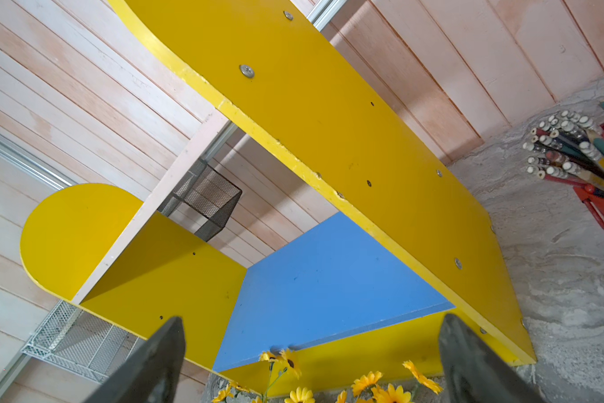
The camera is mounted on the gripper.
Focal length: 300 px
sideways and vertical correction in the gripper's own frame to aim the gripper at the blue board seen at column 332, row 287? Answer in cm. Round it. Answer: right: 2, down: 26
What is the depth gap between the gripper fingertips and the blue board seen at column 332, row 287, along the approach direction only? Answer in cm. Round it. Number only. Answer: 25
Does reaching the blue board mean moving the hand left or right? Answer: right
